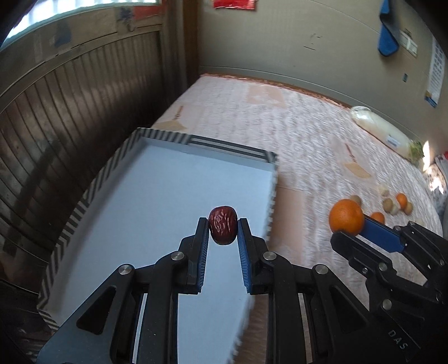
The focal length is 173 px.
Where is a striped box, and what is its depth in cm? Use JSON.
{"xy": [156, 134], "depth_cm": 25.7}
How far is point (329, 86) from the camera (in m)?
0.57
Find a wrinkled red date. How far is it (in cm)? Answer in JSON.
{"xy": [223, 228], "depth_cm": 11.4}
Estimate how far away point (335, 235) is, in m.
0.10
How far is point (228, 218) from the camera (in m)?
0.12
